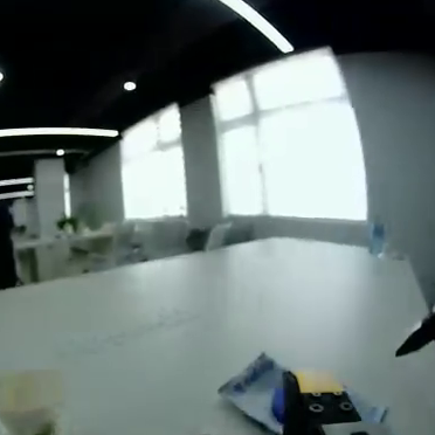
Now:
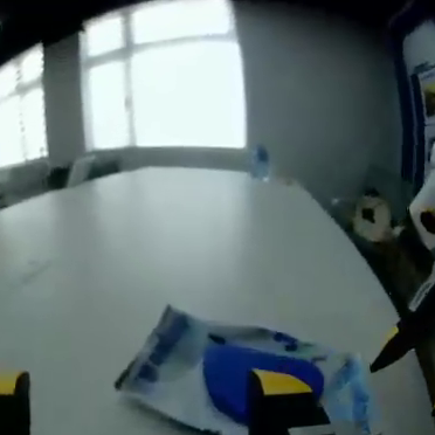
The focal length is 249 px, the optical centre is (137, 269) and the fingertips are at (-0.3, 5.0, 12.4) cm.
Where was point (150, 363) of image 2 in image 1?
[242, 383]
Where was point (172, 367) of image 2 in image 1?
[256, 388]
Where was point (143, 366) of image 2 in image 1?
[238, 383]
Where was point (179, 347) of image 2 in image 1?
[263, 378]
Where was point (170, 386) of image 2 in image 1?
[252, 397]
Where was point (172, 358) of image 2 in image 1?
[257, 383]
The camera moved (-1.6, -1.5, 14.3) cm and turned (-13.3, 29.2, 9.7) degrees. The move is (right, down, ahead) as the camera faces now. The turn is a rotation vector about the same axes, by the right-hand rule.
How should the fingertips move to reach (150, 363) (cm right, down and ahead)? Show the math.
Same point in image 1: (242, 383)
Lens distortion: too large to triangulate
Depth by eye ≈ 19.2 cm
Right of the camera ≈ 1.0 cm
Down from the camera ≈ 7.7 cm
Offset = (right, down, depth) - fingertips = (1.0, 7.7, 19.2) - (-0.3, 5.0, 12.4) = (1.3, 2.7, 6.8) cm
Between the fingers? no
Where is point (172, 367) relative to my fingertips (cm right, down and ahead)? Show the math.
Same point in image 1: (256, 388)
Lens distortion: too large to triangulate
Depth by eye ≈ 19.5 cm
Right of the camera ≈ 2.9 cm
Down from the camera ≈ 8.2 cm
Offset = (right, down, depth) - fingertips = (2.9, 8.2, 19.5) - (-0.3, 5.0, 12.4) = (3.2, 3.2, 7.1) cm
Between the fingers? no
